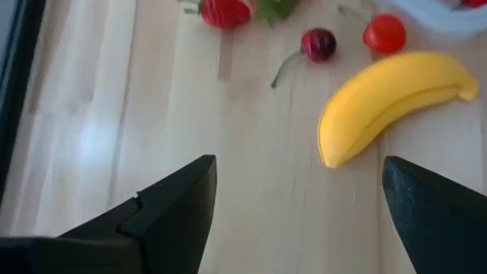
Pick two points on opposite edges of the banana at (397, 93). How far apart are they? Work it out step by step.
Real size ≈ 8.6 cm
Endpoints: (318, 134), (459, 63)
Apparent size = √((459 - 318)² + (134 - 63)²) = 158 px
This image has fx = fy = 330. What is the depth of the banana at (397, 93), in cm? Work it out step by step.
Depth = focal length · real size / apparent size = 330 · 8.6 / 158 = 18.0 cm
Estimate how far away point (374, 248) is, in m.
0.194
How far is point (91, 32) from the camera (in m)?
0.326
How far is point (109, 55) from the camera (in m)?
0.310
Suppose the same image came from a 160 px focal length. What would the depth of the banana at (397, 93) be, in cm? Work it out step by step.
Depth = focal length · real size / apparent size = 160 · 8.6 / 158 = 8.7 cm
